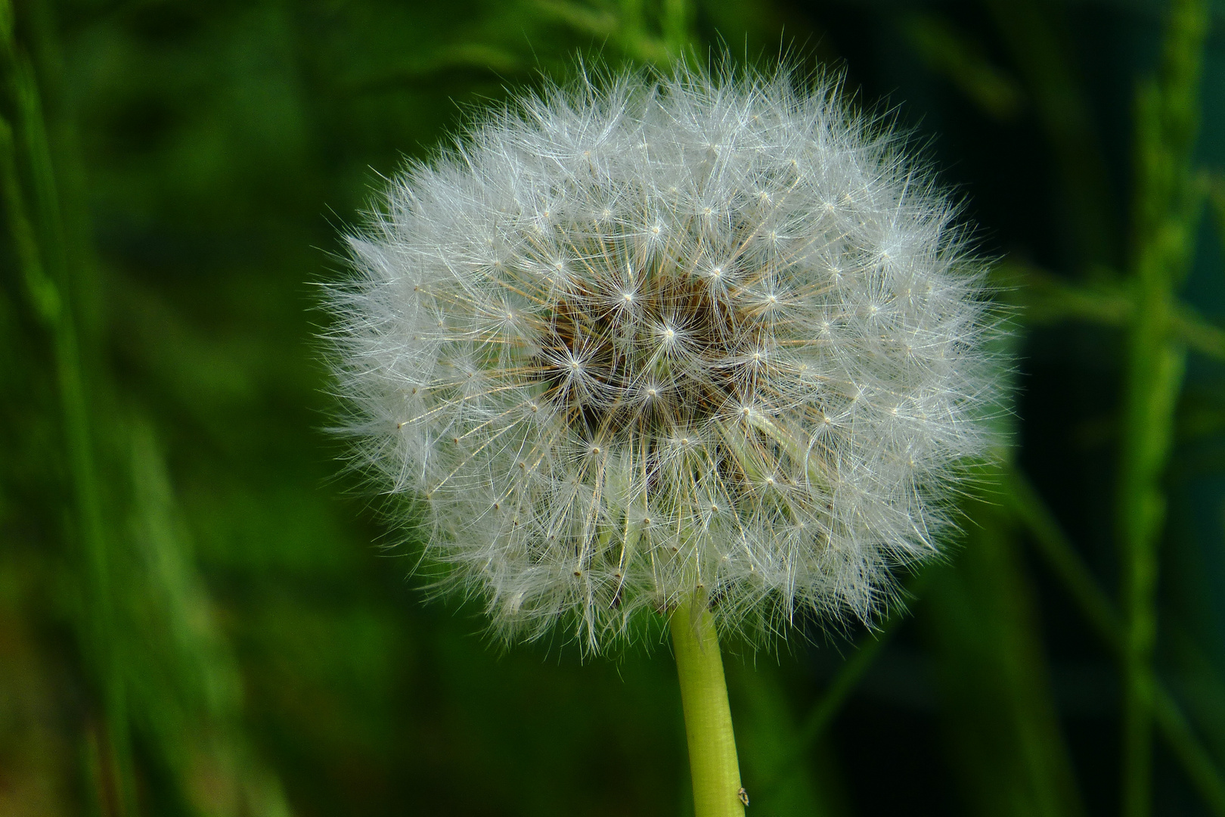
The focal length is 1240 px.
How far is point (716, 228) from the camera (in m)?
0.086
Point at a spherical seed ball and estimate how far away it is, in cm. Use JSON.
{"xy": [669, 352], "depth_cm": 8.1}
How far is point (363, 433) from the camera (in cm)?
8.9
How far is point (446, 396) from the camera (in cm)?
8.6
